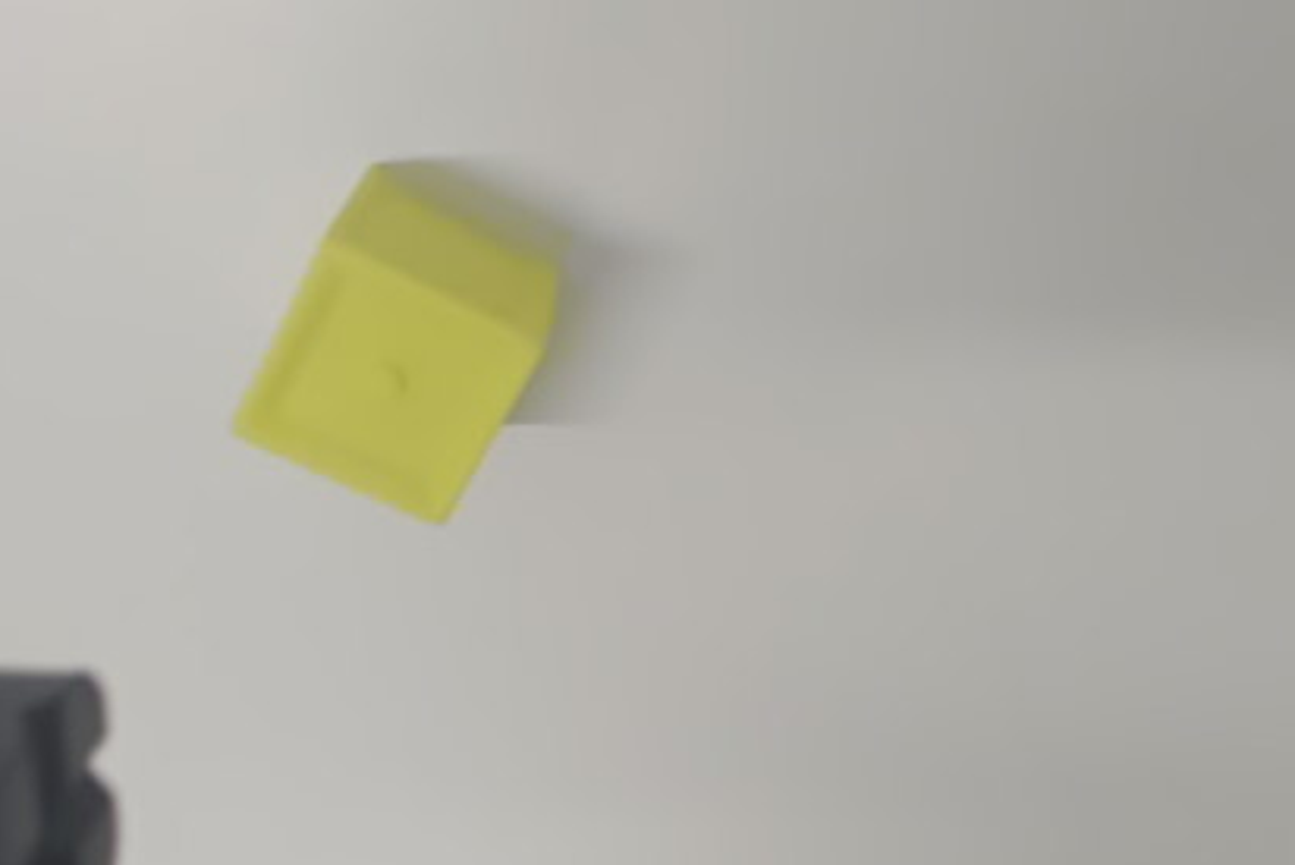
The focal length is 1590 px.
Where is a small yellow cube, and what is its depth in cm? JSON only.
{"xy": [413, 344], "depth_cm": 35.6}
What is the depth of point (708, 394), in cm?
42.4
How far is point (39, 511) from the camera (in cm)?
42.6
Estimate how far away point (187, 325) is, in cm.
41.1
